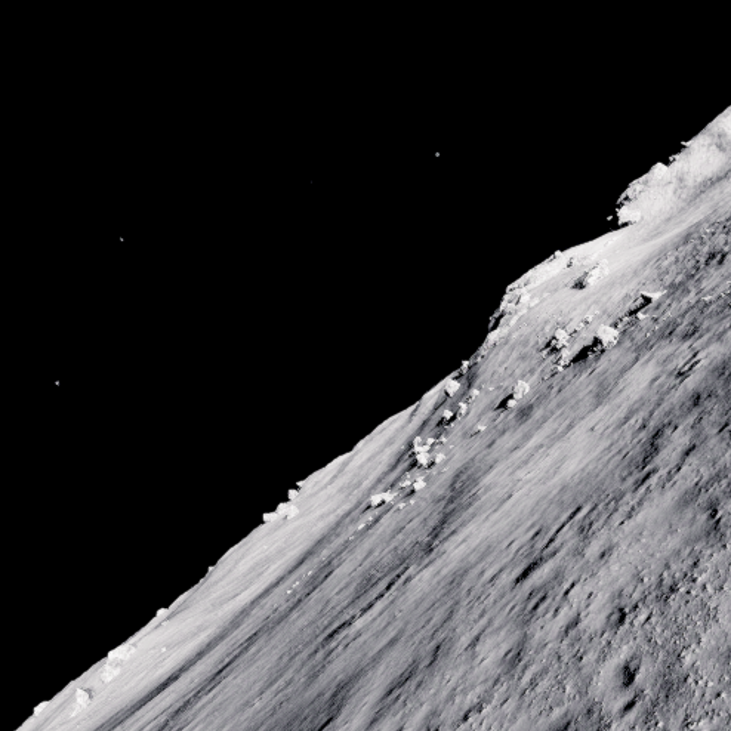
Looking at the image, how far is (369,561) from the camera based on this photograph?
2708cm

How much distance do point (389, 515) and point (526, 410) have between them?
13.8m

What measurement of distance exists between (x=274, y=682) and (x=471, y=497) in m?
11.4

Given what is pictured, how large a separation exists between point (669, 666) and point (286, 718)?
12328 mm

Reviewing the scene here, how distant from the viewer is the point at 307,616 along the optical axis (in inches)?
1007

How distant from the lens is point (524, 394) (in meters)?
44.4

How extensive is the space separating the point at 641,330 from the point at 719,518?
26.3m

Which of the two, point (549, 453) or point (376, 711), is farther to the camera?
point (549, 453)

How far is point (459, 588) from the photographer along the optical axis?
1360 cm

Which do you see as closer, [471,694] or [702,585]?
[702,585]

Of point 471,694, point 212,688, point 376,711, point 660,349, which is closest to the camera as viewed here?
point 471,694

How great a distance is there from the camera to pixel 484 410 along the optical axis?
54.2 metres

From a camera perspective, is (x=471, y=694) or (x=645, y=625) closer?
(x=645, y=625)

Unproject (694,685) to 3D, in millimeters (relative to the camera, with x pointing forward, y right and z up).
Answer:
(5338, 3934, -3826)

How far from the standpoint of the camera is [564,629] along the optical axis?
8182mm

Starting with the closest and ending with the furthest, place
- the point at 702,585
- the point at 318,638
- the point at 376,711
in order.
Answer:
the point at 702,585 → the point at 376,711 → the point at 318,638

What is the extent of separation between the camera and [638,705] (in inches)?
224

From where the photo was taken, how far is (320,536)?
75727 mm

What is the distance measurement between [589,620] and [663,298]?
116 feet

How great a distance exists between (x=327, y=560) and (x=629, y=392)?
30.1 metres

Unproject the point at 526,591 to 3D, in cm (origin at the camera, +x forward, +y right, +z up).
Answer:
(1053, 370, -517)

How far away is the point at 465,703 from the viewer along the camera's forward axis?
27.5 ft

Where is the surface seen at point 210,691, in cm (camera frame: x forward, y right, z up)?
(2552, -801, -1722)
